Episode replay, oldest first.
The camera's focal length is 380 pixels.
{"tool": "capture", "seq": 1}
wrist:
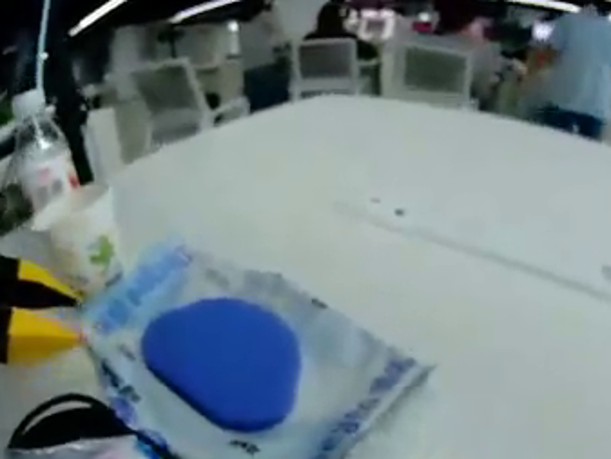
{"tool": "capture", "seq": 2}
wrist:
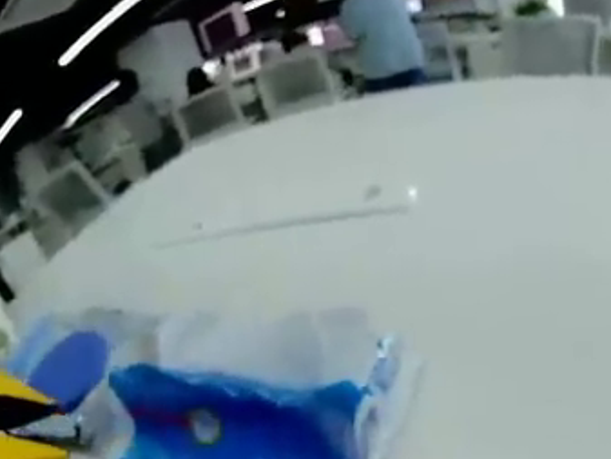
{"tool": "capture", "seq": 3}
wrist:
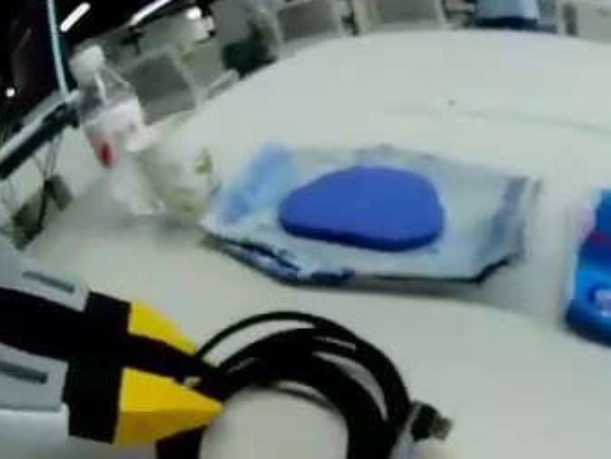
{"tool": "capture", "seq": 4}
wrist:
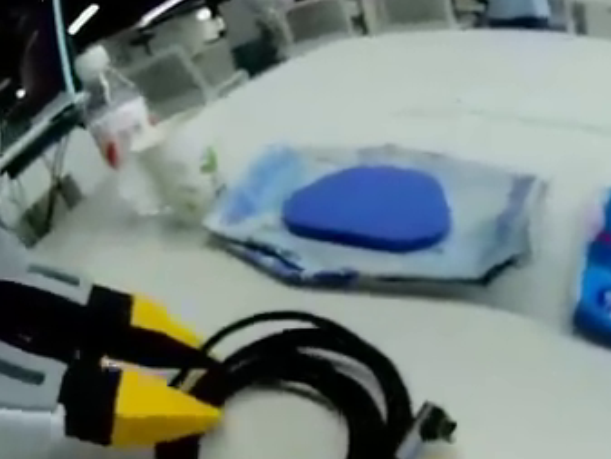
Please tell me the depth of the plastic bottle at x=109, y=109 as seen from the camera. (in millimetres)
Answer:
305 mm
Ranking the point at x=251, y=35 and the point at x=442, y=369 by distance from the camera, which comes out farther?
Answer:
The point at x=251, y=35
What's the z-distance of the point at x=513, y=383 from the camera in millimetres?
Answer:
124 mm
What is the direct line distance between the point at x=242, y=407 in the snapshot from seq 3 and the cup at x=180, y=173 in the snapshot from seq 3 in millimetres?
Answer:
185 mm
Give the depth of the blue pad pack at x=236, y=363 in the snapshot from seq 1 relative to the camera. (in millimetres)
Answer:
194 mm
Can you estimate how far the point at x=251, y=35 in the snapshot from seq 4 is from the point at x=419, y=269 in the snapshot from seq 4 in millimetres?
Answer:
3429 mm
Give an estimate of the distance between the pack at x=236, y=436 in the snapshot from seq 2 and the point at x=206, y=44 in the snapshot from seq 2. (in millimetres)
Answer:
3789 mm
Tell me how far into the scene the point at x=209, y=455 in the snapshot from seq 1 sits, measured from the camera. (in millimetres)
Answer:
149 mm
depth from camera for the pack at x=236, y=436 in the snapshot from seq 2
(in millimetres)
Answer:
143 mm
